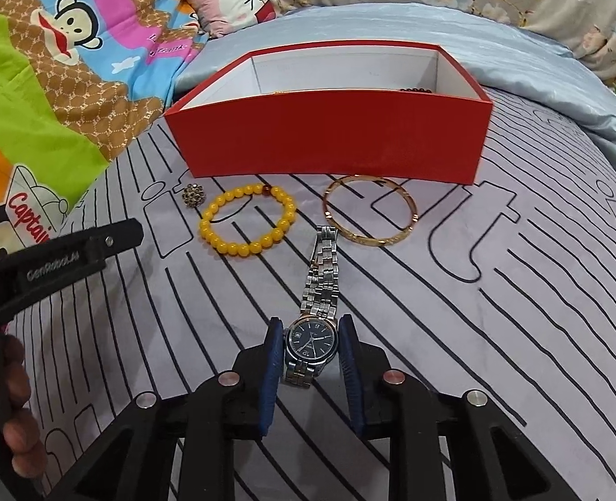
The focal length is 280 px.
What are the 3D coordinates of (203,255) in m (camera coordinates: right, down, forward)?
(-0.067, 0.003, 0.169)

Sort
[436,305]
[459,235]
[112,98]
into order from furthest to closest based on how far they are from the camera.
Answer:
[112,98], [459,235], [436,305]

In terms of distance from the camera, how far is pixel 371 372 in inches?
3.14

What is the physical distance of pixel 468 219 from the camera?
153mm

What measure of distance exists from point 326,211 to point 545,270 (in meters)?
0.145

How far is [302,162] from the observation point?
0.625 ft

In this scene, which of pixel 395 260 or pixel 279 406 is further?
pixel 395 260

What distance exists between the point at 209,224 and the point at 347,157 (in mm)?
104

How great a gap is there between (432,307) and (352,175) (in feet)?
0.352

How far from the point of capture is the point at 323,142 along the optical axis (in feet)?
0.564

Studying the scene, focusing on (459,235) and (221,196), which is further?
(221,196)

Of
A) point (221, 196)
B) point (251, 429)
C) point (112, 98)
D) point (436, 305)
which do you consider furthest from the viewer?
point (112, 98)

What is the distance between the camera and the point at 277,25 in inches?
23.49

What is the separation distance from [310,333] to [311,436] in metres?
0.047

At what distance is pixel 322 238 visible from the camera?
0.510ft

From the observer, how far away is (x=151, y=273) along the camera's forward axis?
167 millimetres

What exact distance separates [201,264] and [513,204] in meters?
0.215

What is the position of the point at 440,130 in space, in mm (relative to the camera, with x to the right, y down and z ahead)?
(80, -74, 143)

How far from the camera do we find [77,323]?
5.93 inches

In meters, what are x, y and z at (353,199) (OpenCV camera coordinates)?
(0.029, -0.033, 0.176)

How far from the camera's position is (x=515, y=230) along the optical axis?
5.55 inches

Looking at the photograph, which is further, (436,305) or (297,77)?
(297,77)

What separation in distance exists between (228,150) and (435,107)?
0.479 feet
